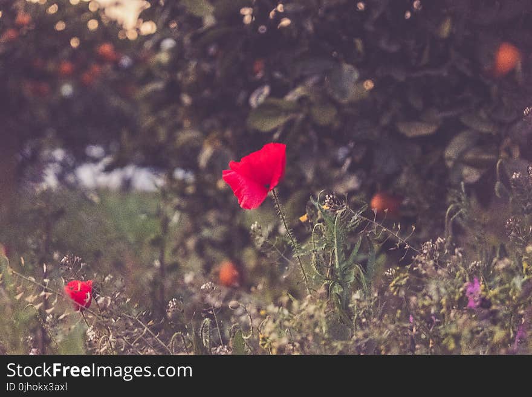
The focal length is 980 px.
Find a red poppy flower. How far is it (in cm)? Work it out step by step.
Pixel: (256, 174)
Edge pixels: (236, 197), (285, 144)
Apparent size = sqrt((285 - 236)^2 + (197 - 144)^2) = 72 px
Real size ≈ 8.0 cm
Distance from the camera = focal length * real size / apparent size = 980 * 8.0 / 72 = 108.9 cm
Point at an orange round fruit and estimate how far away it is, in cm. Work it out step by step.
Pixel: (506, 58)
Edge pixels: (497, 76), (512, 45)
Apparent size = sqrt((512 - 497)^2 + (76 - 45)^2) = 34 px
Real size ≈ 5.5 cm
Distance from the camera = focal length * real size / apparent size = 980 * 5.5 / 34 = 158.5 cm
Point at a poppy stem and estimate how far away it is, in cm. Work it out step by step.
Pixel: (291, 238)
Edge pixels: (272, 189), (311, 293)
Apparent size = sqrt((311 - 272)^2 + (293 - 189)^2) = 111 px
Real size ≈ 11.9 cm
Distance from the camera = focal length * real size / apparent size = 980 * 11.9 / 111 = 105.1 cm
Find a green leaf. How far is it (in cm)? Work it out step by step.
Pixel: (370, 262)
Edge pixels: (369, 284), (370, 240)
Apparent size = sqrt((370 - 369)^2 + (284 - 240)^2) = 44 px
Real size ≈ 4.7 cm
Distance from the camera = focal length * real size / apparent size = 980 * 4.7 / 44 = 104.7 cm
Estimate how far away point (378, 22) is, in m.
1.598
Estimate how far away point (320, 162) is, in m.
1.664
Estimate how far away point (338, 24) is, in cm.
161.6
